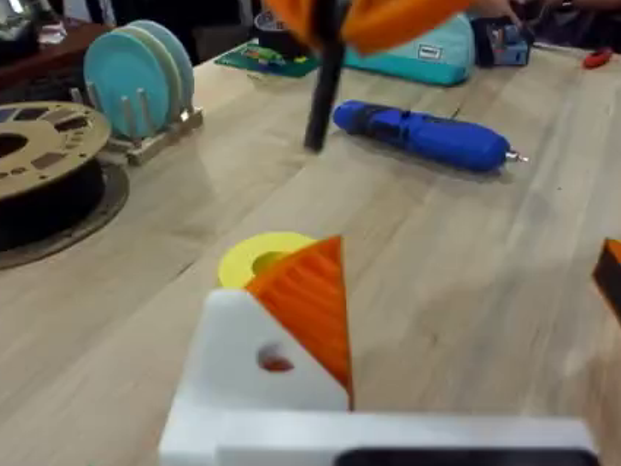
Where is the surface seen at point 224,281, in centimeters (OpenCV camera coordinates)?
(-6.5, 3.7, 41.3)

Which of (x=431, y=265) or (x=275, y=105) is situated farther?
(x=275, y=105)

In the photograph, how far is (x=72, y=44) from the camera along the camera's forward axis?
4.287ft

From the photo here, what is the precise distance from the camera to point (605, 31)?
1.36 meters

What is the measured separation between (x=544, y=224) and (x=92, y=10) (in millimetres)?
2805

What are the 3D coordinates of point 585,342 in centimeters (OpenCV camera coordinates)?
(19.3, 7.7, 36.2)

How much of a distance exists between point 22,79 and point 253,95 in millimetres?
723

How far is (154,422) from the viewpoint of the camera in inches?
13.19

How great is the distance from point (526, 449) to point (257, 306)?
3.20 inches

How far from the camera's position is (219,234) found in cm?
48.8

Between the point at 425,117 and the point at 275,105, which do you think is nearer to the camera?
the point at 425,117

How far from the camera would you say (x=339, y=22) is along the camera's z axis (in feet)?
0.32

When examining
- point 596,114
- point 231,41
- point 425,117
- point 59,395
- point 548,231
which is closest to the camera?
point 59,395

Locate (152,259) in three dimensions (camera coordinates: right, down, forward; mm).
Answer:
(-134, 22, 466)

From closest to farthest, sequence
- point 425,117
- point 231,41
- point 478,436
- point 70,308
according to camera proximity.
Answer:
point 478,436 → point 70,308 → point 425,117 → point 231,41

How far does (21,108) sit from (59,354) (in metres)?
0.31

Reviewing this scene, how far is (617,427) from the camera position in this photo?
1.014 ft

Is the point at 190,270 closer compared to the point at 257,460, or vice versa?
the point at 257,460

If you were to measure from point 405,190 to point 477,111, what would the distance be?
0.716 feet

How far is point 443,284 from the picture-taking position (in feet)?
1.37

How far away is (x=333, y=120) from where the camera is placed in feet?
2.08

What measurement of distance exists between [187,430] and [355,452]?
0.04 meters

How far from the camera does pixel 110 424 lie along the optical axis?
0.34 metres
